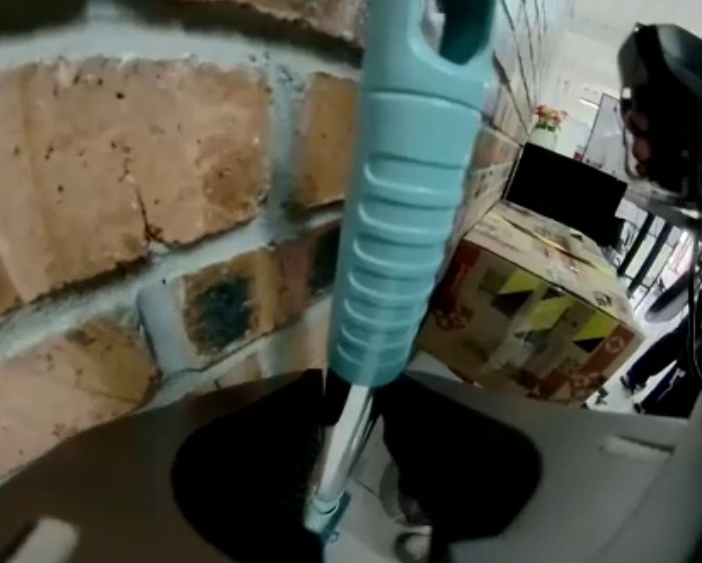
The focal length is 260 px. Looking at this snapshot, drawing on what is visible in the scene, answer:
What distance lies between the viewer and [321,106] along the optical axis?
0.244 ft

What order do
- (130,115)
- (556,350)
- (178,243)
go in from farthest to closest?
(556,350) > (178,243) > (130,115)

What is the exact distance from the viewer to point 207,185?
2.39 inches

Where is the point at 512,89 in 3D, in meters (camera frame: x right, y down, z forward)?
(0.259, -0.296, 0.297)

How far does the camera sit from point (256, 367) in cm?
12.9

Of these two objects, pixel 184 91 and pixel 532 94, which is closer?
pixel 184 91

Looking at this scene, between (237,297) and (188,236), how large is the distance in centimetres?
3.5

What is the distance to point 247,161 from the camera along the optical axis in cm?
6.6

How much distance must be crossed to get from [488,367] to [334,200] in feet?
1.841

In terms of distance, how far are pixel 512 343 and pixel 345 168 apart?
52.0 cm

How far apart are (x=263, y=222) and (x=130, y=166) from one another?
45 mm

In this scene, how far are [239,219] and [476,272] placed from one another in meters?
0.474

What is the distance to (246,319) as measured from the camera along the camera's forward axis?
0.341 feet

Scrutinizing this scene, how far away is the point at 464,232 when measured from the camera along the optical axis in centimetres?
46.1

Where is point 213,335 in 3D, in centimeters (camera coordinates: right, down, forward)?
(-5.2, 2.2, 9.3)

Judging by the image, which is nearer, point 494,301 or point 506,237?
point 494,301

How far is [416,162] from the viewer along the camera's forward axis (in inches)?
2.10

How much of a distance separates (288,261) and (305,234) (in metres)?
0.014

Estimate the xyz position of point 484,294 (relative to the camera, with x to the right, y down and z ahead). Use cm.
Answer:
(25.8, 3.0, 46.8)

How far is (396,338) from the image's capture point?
81 millimetres

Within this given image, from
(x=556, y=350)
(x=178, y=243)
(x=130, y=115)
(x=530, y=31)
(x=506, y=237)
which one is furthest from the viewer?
(x=506, y=237)

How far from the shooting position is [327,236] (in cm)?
11.9
